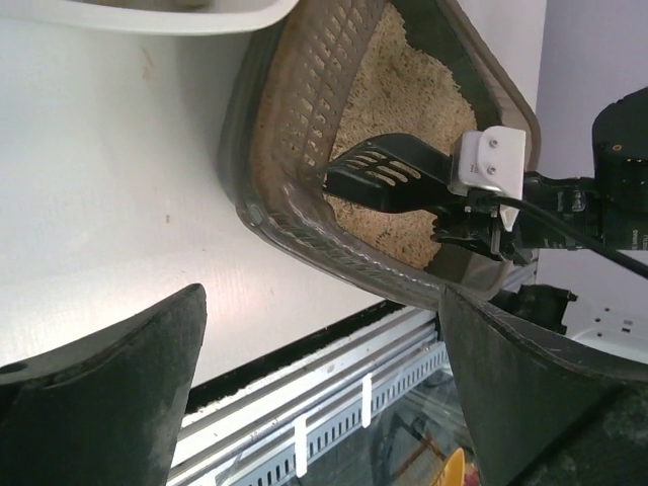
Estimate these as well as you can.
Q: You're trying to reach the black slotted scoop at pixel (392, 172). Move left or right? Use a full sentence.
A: To bring the tool in line with the black slotted scoop at pixel (392, 172), nudge it right.
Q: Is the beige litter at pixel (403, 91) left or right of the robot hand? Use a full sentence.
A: Relative to the gripper, the beige litter at pixel (403, 91) is on the right.
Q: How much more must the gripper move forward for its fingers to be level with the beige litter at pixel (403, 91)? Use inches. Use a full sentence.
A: Moving straight along its axis, the tool tip reaches the level of the beige litter at pixel (403, 91) after 11.7 inches.
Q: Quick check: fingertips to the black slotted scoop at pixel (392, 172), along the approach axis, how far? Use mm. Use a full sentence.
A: Projected onto the approach axis, the distance from the fingertips to the black slotted scoop at pixel (392, 172) comes to 165 millimetres.
